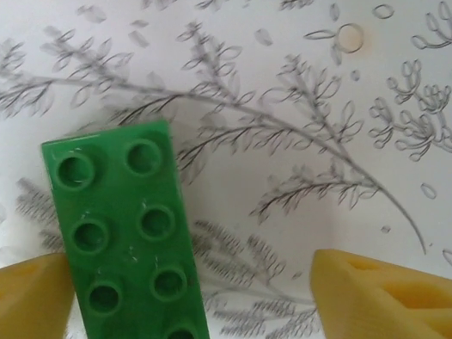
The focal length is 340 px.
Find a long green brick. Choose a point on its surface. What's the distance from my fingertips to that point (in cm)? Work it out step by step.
Where the fingertips would meet: pixel (193, 267), depth ≈ 9.3 cm
Long green brick: pixel (131, 238), depth ≈ 8.4 cm
Forward = object depth − fingertip depth = 8.4 − 9.3 = -0.9 cm
Right of the fingertips ≈ -1.6 cm
Down from the fingertips ≈ -1.1 cm
Total distance = √(forward² + right² + down²) = √((-0.9)² + (-1.6)² + (-1.1)²) = 2.1 cm
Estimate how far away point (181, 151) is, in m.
0.103
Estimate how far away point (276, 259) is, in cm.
11.0
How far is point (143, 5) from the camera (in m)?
0.097
